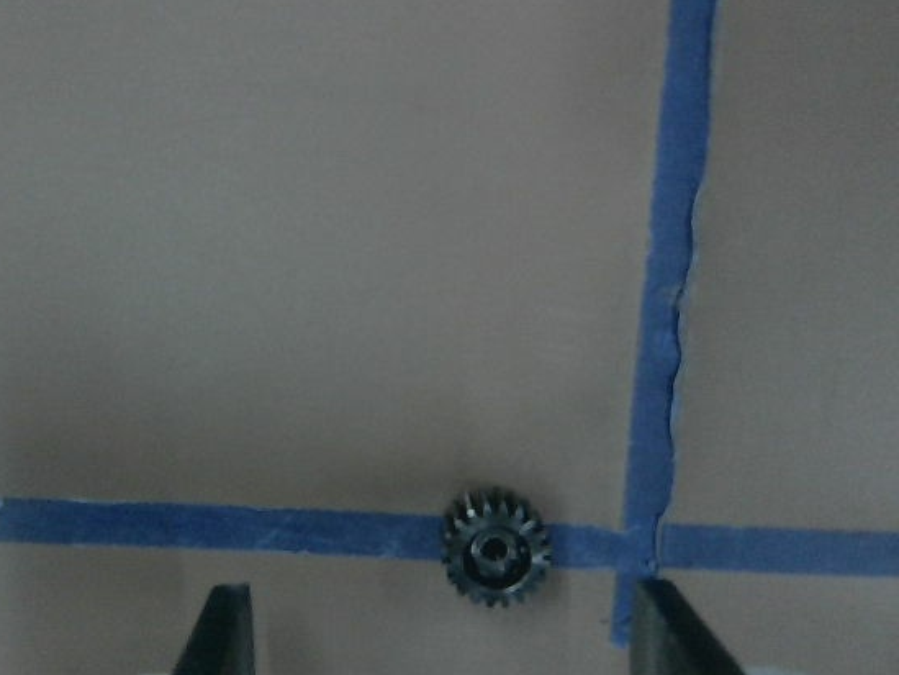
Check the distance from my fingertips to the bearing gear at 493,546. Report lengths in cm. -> 1.8
